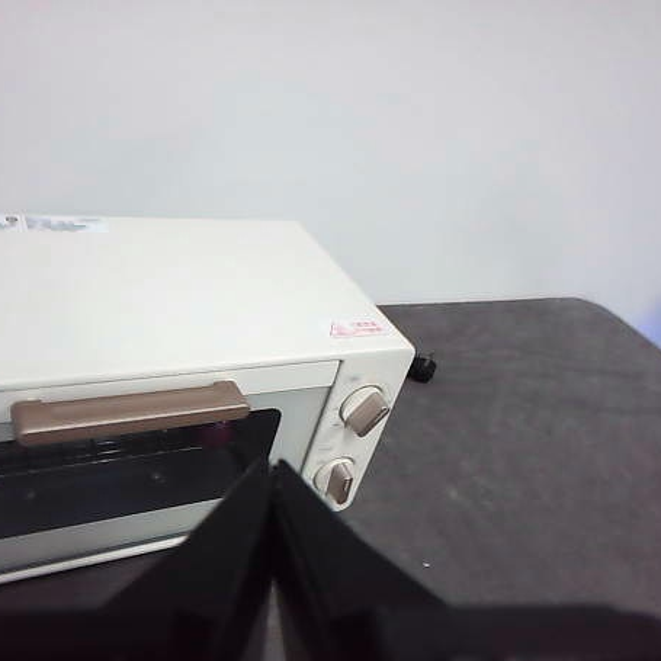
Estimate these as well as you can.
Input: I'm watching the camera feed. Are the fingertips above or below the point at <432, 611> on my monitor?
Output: The fingertips appear above the point at <432, 611> in the frame.
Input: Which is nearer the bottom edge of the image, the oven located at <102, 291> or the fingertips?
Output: The fingertips are closer to the bottom edge than the oven located at <102, 291>.
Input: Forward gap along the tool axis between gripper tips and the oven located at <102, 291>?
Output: That'd be 13.1 inches.
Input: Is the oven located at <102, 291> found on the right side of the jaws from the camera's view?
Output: No.
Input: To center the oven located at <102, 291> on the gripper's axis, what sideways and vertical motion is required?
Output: Go 4.6 inches left and 2.0 inches down.
